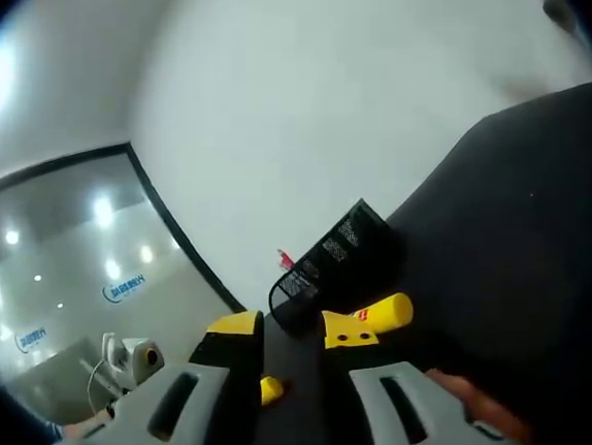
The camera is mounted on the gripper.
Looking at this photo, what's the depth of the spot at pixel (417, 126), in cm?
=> 48.2
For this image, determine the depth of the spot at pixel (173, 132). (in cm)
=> 93.5
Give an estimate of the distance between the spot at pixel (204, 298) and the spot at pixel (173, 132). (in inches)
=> 34.6
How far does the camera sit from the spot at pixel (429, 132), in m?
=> 0.471
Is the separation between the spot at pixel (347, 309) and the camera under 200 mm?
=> No
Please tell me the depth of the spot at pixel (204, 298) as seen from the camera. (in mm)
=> 1017
